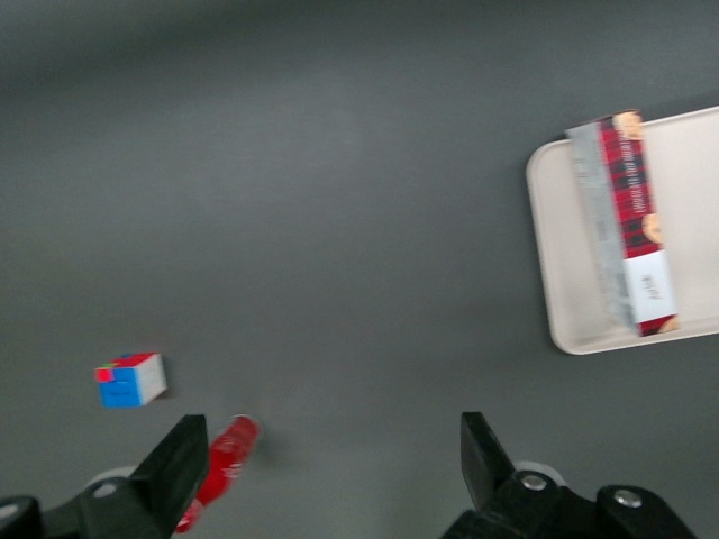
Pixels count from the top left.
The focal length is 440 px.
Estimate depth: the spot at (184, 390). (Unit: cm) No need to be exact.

63 centimetres.

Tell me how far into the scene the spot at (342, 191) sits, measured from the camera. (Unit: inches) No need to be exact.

22 inches.

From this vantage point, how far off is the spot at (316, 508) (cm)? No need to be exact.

64 centimetres.

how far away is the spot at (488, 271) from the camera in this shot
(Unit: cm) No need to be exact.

56 centimetres.

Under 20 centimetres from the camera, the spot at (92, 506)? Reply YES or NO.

YES.

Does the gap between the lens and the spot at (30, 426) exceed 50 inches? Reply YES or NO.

NO.

